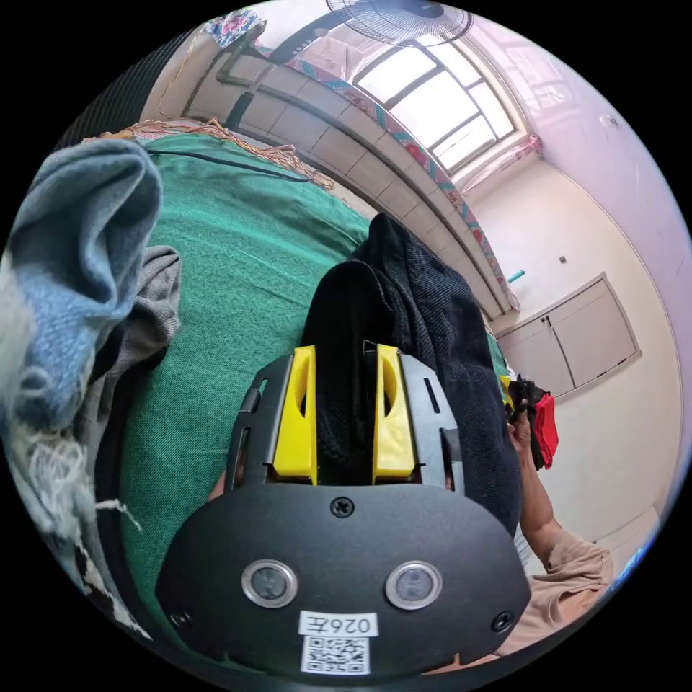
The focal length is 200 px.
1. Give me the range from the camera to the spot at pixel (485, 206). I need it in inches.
98.1 in
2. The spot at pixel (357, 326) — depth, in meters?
0.217 m
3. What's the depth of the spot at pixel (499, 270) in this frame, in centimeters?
155.7 cm
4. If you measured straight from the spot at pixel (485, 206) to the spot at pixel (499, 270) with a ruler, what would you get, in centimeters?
219.0 cm
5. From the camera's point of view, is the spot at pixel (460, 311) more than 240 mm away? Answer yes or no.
yes
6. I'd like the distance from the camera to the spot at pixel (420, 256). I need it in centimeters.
33.8 cm
